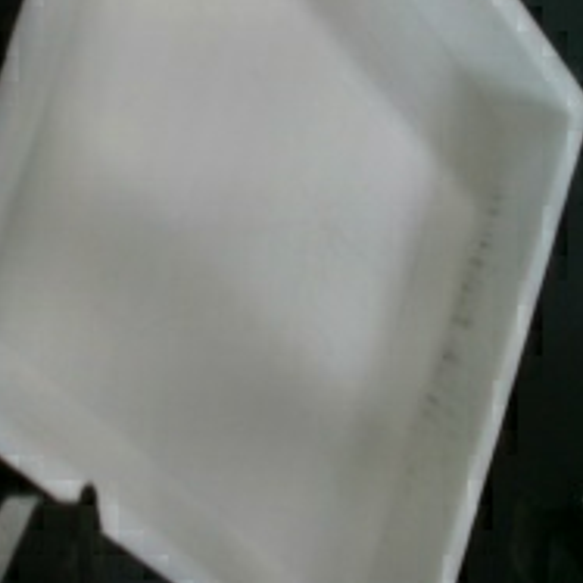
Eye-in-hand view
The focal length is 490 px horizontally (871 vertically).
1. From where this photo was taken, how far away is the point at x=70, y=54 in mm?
about 110mm
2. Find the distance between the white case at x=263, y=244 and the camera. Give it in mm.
about 126mm
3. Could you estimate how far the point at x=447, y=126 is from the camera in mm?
about 139mm
